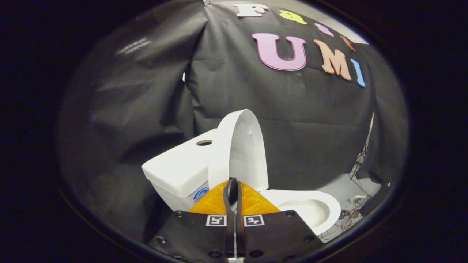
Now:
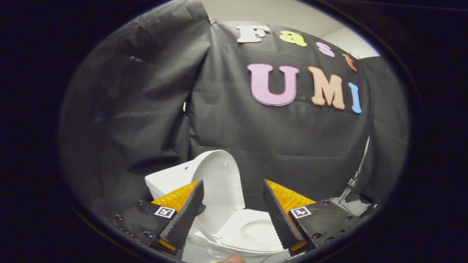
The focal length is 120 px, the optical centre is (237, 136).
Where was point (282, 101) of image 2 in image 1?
[294, 66]
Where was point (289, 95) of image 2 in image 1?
[300, 61]
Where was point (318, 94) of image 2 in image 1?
[327, 63]
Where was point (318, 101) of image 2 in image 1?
[328, 69]
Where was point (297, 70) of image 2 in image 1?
[304, 41]
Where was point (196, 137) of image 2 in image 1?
[201, 108]
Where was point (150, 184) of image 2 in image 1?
[151, 175]
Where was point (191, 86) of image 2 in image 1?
[190, 55]
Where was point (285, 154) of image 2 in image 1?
[302, 122]
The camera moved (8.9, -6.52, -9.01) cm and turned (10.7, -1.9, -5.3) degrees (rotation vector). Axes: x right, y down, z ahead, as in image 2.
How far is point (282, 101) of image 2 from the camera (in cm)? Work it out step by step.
Same point in image 1: (294, 66)
Lens distortion: too large to triangulate
Depth ≈ 62.9 cm
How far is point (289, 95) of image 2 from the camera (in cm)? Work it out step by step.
Same point in image 1: (300, 61)
Lens distortion: too large to triangulate
Depth ≈ 61.5 cm
